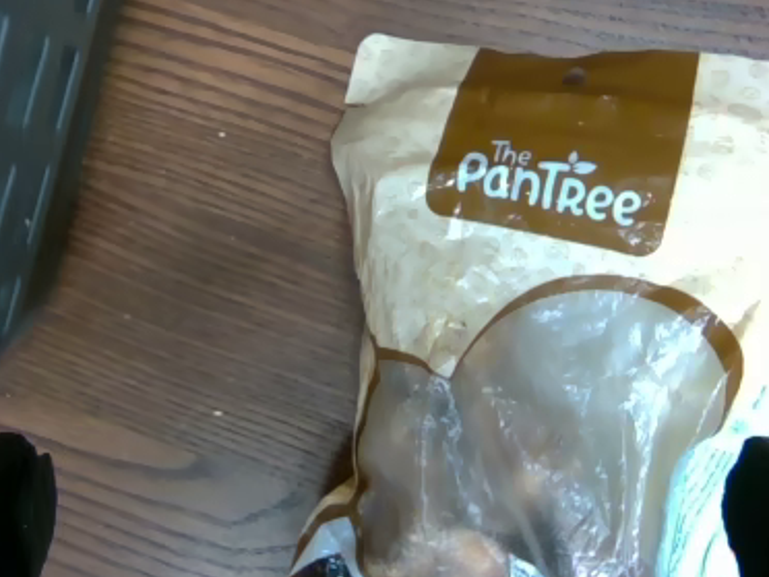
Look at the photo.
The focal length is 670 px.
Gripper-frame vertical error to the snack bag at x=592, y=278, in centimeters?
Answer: 2.4 centimeters down
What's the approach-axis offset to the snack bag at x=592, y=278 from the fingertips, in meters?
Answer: 0.099 meters
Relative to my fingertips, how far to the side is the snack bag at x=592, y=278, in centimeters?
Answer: 6.6 centimeters right
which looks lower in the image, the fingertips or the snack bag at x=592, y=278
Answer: the fingertips
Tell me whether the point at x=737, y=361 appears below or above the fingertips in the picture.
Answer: above
